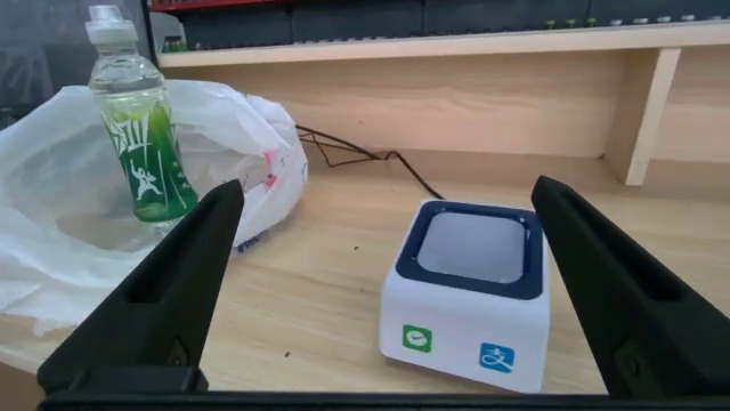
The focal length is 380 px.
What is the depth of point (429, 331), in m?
0.224
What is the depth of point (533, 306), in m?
0.202
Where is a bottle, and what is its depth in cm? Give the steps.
Position in the image: (137, 126)
Opposite edges: (105, 130), (168, 107)
Apparent span = sqrt((168 - 105)^2 + (130 - 107)^2) = 67 px
Physical span ≈ 6.6 cm
Distance = focal length * physical span / apparent span = 380 * 6.6 / 67 = 37.4 cm
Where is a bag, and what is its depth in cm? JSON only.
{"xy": [69, 251], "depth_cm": 34.1}
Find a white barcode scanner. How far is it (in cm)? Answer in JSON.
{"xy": [468, 297], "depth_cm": 21.3}
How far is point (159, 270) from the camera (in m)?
0.082
